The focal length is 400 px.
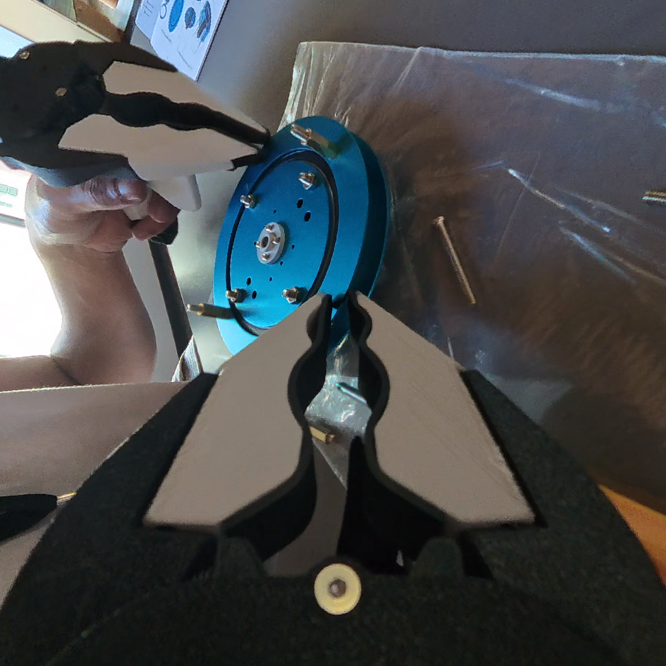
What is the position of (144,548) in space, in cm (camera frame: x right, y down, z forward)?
(-2.8, 3.3, 6.0)

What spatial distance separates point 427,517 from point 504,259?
3.87 inches

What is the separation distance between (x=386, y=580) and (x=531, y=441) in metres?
0.04

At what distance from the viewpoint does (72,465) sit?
257mm

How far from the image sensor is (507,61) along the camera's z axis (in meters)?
0.14

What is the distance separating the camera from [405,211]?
6.61 inches

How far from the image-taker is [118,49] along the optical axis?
226 mm

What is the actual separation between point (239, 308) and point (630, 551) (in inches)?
7.01

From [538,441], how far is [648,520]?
40mm

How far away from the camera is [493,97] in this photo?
144 millimetres

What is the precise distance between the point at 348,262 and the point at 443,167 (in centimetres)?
5.5

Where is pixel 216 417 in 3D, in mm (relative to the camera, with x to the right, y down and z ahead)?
(-24, 18, 83)

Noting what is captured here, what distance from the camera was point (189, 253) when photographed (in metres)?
0.33

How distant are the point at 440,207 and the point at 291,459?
12.0cm

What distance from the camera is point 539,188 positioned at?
0.13 metres

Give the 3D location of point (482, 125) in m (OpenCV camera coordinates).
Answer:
(0.056, -0.077, 0.146)

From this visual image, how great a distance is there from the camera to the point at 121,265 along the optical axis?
1.087 ft

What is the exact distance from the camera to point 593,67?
4.74 inches
